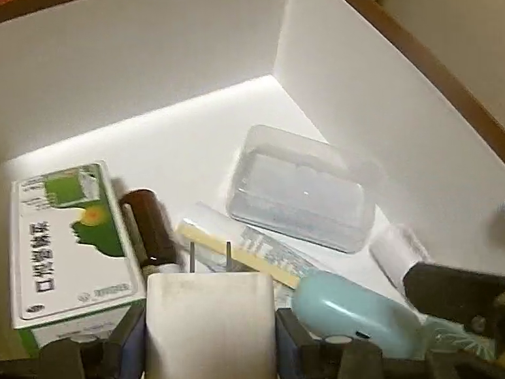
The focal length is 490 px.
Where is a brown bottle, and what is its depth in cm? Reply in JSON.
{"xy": [151, 229], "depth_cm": 25.8}
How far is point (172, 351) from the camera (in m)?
0.13
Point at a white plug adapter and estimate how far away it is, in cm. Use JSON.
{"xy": [210, 346], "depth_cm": 13.4}
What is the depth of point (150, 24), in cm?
27.2
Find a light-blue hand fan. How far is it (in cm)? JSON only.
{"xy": [357, 317], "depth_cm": 22.2}
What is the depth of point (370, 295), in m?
0.23
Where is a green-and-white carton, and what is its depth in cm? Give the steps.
Location: (70, 242)
Edges: (11, 271), (130, 241)
Apparent span = √((130 - 11)² + (271 - 241)²) = 123 px
True span ≈ 5.5 cm
Depth = focal length · true span / apparent span = 490 · 5.5 / 123 = 21.9 cm
